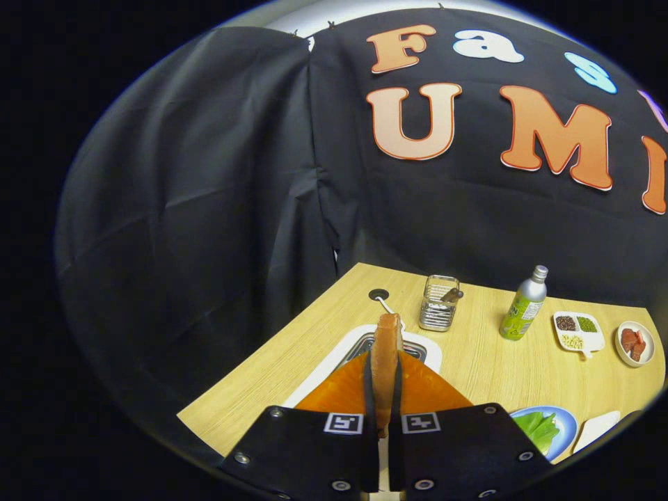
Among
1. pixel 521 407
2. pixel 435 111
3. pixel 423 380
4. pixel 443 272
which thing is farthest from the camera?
pixel 443 272

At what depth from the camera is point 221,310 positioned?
0.650 meters

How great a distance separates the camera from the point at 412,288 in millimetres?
583

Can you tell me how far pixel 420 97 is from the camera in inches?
19.93

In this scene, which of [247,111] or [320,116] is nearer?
[247,111]

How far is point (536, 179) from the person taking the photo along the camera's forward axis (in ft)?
1.311

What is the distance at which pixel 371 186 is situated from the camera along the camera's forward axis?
2.649 feet

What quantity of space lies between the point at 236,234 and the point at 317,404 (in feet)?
2.164

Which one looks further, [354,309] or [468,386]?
[354,309]

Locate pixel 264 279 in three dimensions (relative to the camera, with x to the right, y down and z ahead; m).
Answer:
(-0.259, 0.116, 0.802)

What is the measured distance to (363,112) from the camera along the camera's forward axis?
675 millimetres

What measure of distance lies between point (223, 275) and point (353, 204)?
584 mm

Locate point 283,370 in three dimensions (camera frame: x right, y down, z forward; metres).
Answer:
(-0.109, 0.254, 0.370)

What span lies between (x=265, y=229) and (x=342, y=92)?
66.2 cm

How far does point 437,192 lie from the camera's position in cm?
63.5

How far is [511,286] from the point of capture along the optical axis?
1.849ft

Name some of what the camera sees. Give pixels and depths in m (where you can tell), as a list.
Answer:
- wooden table [489, 369]: 0.288 m
- blue plate [562, 417]
- wire-mesh holder [438, 303]
- silver cap [541, 273]: 0.272 m
- white toaster [423, 348]: 0.209 m
- white tray [597, 430]

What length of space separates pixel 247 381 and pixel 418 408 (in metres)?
0.403
